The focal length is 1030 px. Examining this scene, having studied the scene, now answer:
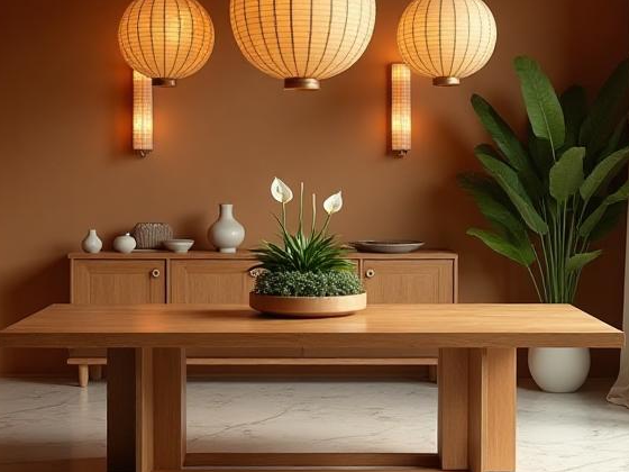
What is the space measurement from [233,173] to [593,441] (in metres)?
2.84

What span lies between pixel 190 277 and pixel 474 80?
2.21m

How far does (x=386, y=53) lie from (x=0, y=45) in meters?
2.48

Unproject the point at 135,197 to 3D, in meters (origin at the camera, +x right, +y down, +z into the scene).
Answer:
(-1.16, -0.25, 6.67)

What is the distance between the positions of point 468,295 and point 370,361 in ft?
2.91

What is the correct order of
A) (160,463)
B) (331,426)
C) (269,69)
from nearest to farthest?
1. (269,69)
2. (160,463)
3. (331,426)

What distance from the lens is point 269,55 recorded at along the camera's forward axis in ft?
11.3

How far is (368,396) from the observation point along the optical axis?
6.15 meters

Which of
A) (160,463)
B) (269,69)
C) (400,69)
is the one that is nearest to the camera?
(269,69)

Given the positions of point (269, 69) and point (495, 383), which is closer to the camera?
point (269, 69)

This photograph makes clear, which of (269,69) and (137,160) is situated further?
(137,160)

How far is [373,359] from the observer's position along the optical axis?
20.5ft

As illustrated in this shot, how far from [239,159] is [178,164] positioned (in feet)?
1.31

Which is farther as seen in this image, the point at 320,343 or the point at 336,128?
the point at 336,128

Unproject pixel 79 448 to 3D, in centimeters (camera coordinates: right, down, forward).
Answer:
(-111, 100, 488)

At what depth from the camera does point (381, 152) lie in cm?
666

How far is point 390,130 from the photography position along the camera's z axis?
661 cm

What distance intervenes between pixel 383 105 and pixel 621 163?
153 centimetres

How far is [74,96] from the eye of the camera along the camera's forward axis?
6.63 metres

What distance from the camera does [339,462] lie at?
4.48 meters

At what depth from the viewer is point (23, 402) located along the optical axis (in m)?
5.92

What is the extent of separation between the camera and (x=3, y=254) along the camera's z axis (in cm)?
668

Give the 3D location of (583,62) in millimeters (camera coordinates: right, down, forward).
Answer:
(1728, -1115, 6614)
